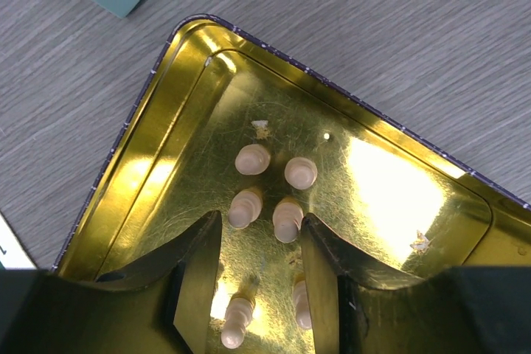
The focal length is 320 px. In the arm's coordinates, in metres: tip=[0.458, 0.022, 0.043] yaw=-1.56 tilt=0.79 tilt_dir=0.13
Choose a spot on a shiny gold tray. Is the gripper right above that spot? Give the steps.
Shiny gold tray: pixel (408, 204)
Going straight down, the gripper lands at: (262, 213)
Offset right in the image ≈ 0.076 m
Offset up in the image ≈ 0.005 m
Image right, in the arm's axes = (cos(yaw), sin(yaw)) = (cos(-1.56), sin(-1.56)) = (0.011, -1.000)
Image up, in the arm's axes = (-sin(yaw), cos(yaw)) = (1.000, 0.011)
Move = offset right · image right + offset up · image up = 0.076 · (0.011, -1.000) + 0.005 · (1.000, 0.011) = (0.006, -0.076) m
Target = tip + move = (0.458, 0.022) + (0.006, -0.076) = (0.464, -0.054) m
Length of the move = √(0.006² + (-0.076)²) = 0.076 m
Lined up (within 0.02 m)? 0.076 ≥ 0.02, so no
